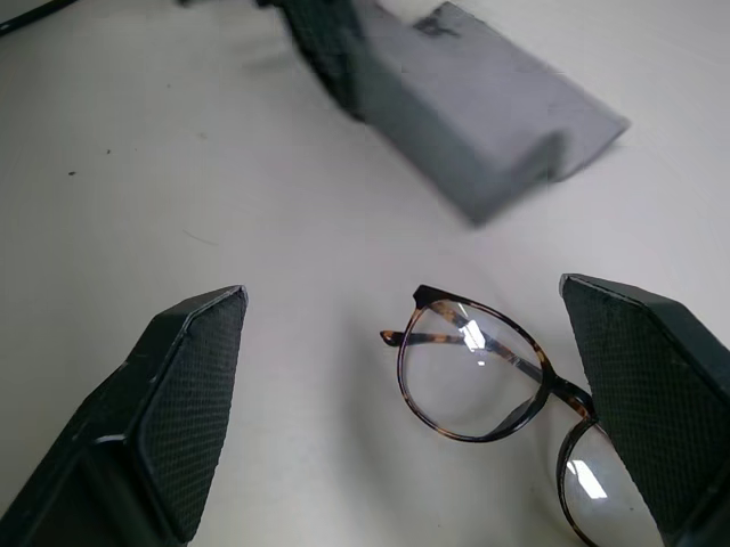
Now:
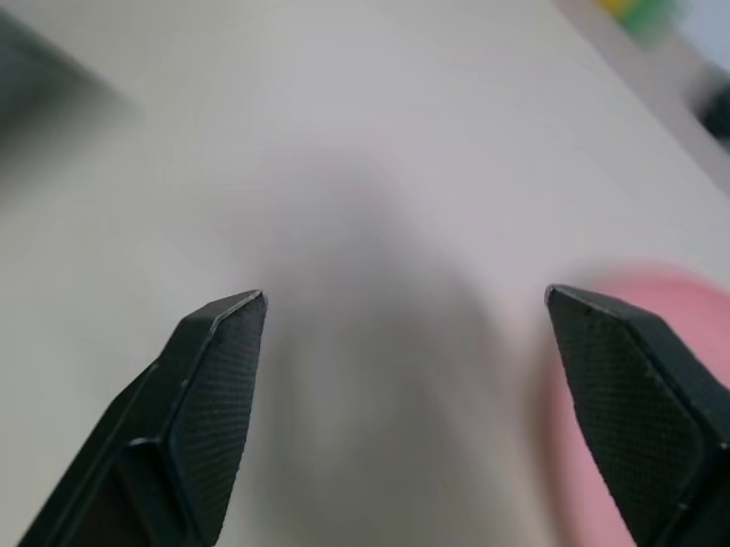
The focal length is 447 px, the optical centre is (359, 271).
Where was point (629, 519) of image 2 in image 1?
on the gripper
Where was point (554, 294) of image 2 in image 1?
on the gripper
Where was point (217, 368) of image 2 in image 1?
on the gripper
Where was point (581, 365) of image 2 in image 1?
on the gripper
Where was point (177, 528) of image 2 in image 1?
on the gripper
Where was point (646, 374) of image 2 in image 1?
on the gripper
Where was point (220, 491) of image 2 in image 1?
on the gripper
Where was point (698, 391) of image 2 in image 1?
on the gripper
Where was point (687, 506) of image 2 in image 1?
on the gripper
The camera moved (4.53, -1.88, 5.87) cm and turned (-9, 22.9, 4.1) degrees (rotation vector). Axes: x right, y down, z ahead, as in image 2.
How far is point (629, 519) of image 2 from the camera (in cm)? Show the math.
Same point in image 1: it moves with the camera, so can't triangulate
Depth ~ 7.0 cm
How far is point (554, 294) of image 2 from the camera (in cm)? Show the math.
Same point in image 1: it moves with the camera, so can't triangulate
Depth ~ 9.7 cm
